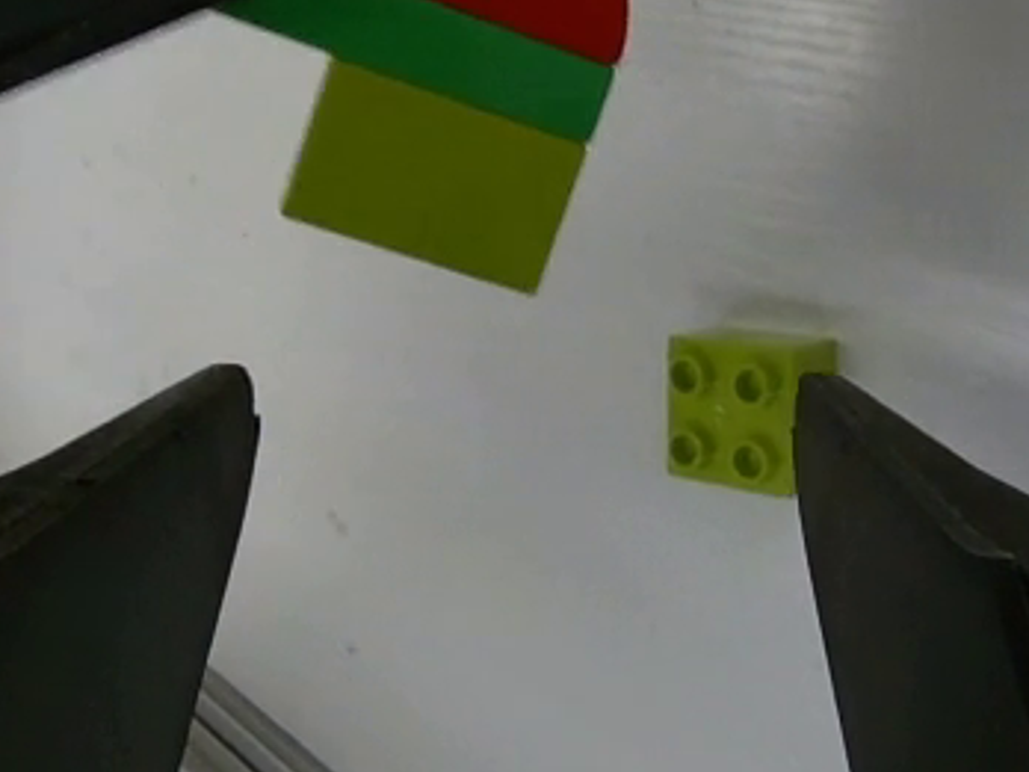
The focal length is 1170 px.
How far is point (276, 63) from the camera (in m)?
0.371
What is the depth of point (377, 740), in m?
0.359
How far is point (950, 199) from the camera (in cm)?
23.0
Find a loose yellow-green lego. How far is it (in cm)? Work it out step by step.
Pixel: (752, 406)
Endpoints: (743, 490), (755, 334)
Apparent size = sqrt((755 - 743)**2 + (490 - 334)**2) = 156 px
Actual size ~ 3.3 cm
Depth = focal length * actual size / apparent size = 1170 * 3.3 / 156 = 24.8 cm
